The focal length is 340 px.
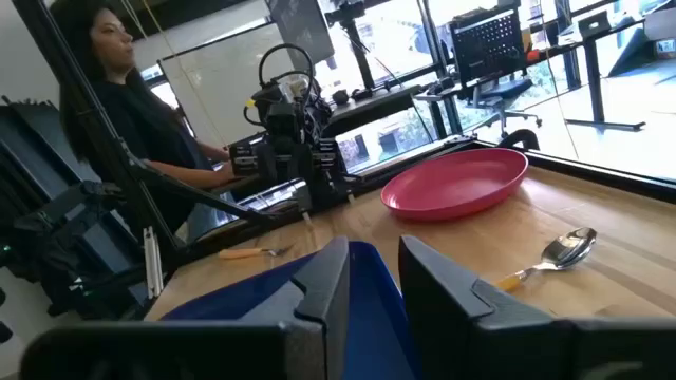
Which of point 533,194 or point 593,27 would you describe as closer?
point 533,194

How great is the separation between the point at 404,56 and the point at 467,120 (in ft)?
3.13

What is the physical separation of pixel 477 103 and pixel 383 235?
3.42m

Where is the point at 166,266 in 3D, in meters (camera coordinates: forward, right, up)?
(0.747, -0.391, -0.165)

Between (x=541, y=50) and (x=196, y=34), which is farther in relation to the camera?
(x=196, y=34)

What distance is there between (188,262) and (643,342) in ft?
2.74

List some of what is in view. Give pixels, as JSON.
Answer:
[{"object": "person", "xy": [100, 73]}]

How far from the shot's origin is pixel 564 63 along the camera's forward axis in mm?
3515

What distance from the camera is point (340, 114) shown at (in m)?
1.14

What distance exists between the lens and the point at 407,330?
0.33 m

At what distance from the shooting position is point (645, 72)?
3671 millimetres

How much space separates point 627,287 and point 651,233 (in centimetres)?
9.2

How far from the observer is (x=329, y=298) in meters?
0.07

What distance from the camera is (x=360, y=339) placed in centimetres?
35.7

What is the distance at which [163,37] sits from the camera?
114.31 inches

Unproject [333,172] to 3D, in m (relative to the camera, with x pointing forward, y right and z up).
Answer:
(0.792, -0.026, 0.043)

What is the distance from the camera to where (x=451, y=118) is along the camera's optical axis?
3.35m

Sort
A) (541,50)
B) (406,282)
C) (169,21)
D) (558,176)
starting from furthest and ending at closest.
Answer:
1. (169,21)
2. (541,50)
3. (558,176)
4. (406,282)
